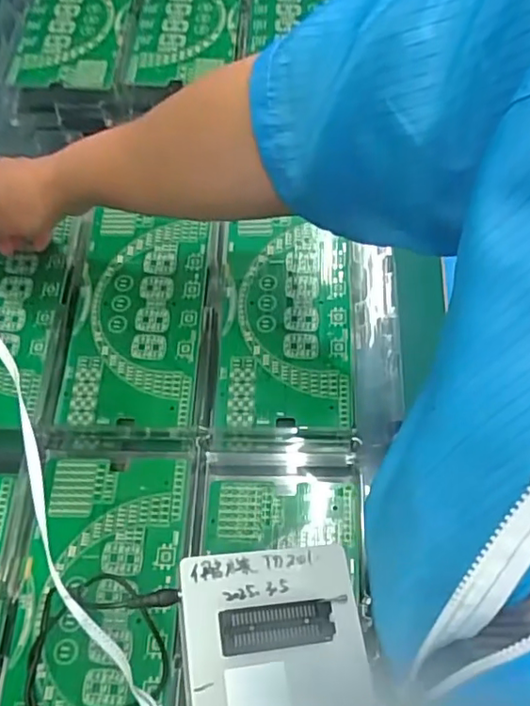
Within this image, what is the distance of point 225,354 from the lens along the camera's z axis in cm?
51.5

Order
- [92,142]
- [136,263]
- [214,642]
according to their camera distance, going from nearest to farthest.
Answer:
1. [214,642]
2. [92,142]
3. [136,263]

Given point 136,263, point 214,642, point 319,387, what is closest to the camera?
point 214,642

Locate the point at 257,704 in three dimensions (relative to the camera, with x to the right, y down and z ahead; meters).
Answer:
(-0.004, 0.194, 0.302)

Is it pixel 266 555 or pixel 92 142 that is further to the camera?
pixel 92 142

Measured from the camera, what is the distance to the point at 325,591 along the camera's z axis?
34.5 cm

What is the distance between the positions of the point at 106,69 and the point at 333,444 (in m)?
0.48

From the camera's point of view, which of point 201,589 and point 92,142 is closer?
point 201,589

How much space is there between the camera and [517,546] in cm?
20.8

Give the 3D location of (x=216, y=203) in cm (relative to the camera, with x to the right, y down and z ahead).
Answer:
(-3.2, -9.6, 41.3)

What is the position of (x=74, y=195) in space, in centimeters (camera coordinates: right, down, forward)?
(-13.7, -11.0, 45.4)

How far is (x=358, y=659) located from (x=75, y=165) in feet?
1.22

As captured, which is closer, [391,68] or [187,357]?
[391,68]

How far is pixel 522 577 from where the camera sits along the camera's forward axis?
0.21m

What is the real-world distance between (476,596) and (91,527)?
305 millimetres

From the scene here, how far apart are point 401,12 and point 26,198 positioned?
30.8 cm

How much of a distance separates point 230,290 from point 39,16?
41.8 cm

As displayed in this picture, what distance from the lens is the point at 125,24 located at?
0.71 metres

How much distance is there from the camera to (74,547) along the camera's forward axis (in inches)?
16.83

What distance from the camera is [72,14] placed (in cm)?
71.9

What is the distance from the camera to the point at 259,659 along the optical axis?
316 millimetres

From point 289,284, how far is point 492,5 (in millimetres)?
320

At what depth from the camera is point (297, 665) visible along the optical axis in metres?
0.32
